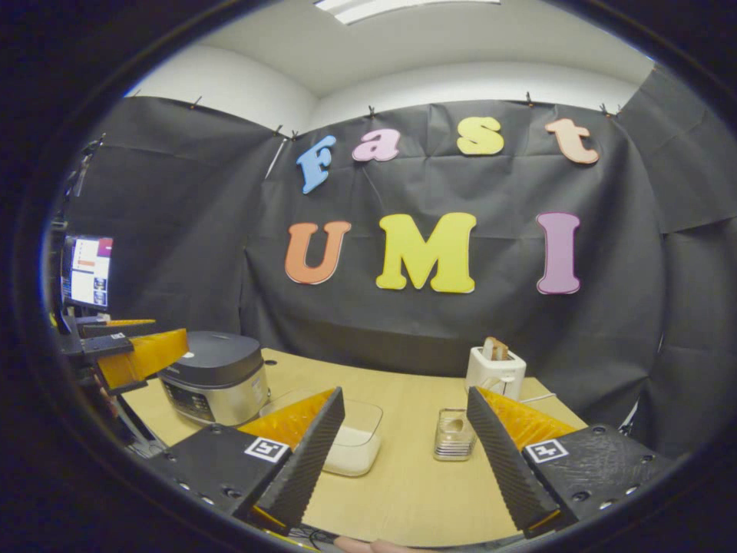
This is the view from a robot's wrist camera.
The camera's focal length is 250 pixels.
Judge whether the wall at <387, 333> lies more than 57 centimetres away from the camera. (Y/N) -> Y
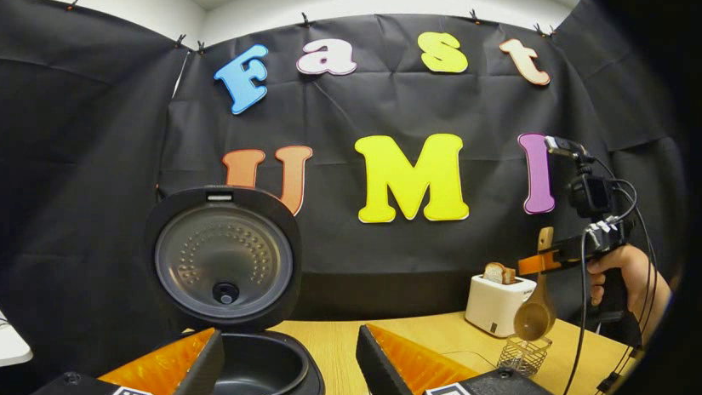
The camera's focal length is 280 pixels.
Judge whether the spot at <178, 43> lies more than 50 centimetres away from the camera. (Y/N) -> Y
